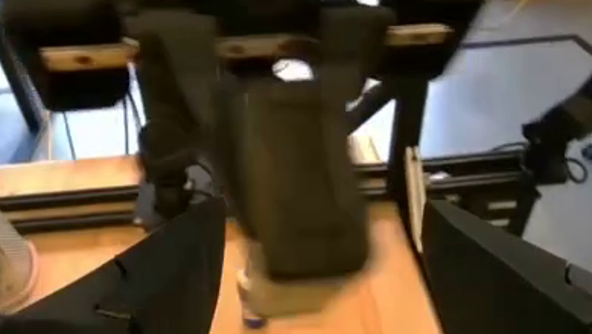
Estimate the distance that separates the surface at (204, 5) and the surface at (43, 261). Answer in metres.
0.682 m.
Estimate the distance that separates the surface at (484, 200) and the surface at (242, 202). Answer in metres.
0.764 m.
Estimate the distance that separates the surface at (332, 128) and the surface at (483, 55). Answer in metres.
2.948 m.
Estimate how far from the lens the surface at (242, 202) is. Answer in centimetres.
14.0 cm.
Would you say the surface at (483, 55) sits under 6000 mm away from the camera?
Yes.
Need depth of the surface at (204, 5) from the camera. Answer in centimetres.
18.6 cm.
